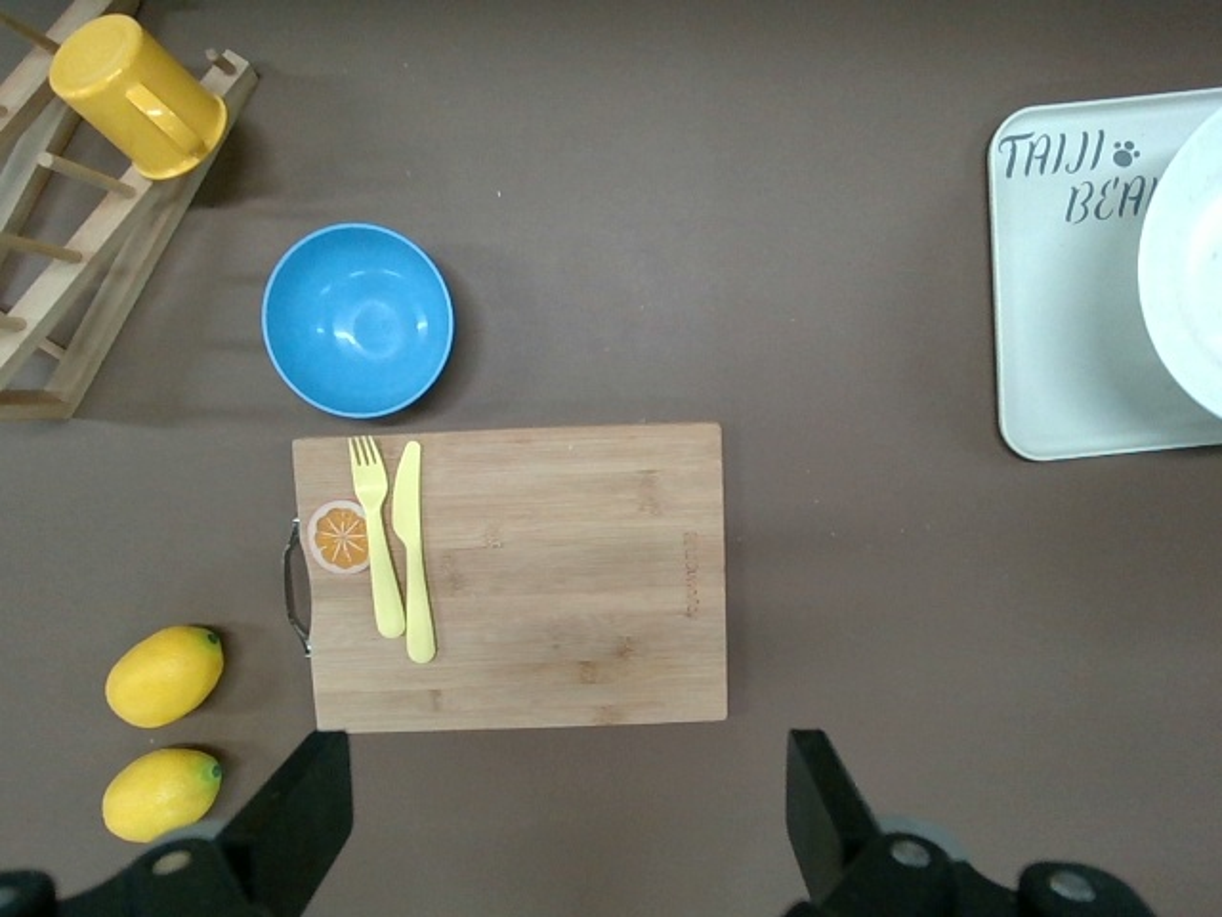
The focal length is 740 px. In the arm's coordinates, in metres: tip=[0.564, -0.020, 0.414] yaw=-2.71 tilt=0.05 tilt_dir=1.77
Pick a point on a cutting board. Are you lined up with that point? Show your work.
Cutting board: pixel (575, 539)
Where the gripper would land: (610, 476)
Offset right in the image ≈ -0.027 m
Offset up in the image ≈ -0.048 m
Image right, in the arm's axes = (cos(yaw), sin(yaw)) = (cos(-2.71), sin(-2.71)) = (-0.908, -0.418)
Image up, in the arm's axes = (-sin(yaw), cos(yaw)) = (0.418, -0.908)
Move = offset right × image right + offset up × image up = -0.027 × (-0.908, -0.418) + (-0.048) × (0.418, -0.908) = (0.004, 0.055) m
Target = tip + move = (0.564, -0.020) + (0.004, 0.055) = (0.568, 0.035) m
Length of the move = √(0.004² + 0.055²) = 0.055 m
Lined up (within 0.02 m)? 0.055 ≥ 0.02, so no
